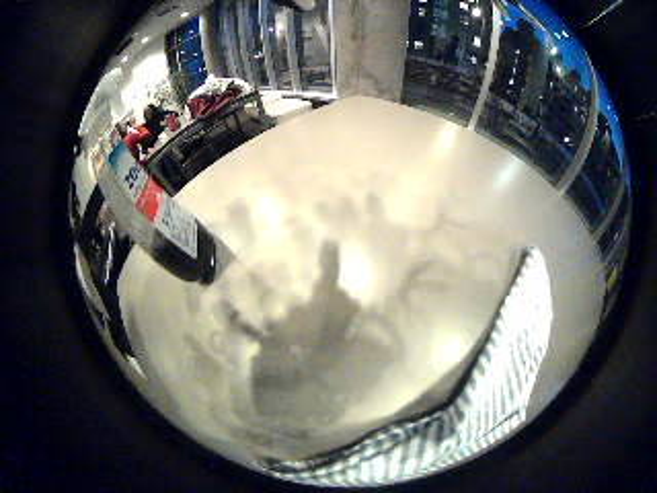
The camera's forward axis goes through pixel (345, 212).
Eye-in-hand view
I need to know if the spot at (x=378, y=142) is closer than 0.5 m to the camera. yep
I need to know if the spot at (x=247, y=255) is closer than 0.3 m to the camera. yep
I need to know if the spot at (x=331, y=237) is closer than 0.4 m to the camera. yep
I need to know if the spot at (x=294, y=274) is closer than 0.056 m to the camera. nope
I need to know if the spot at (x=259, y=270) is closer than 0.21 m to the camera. yep
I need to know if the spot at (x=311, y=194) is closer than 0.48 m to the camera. yep
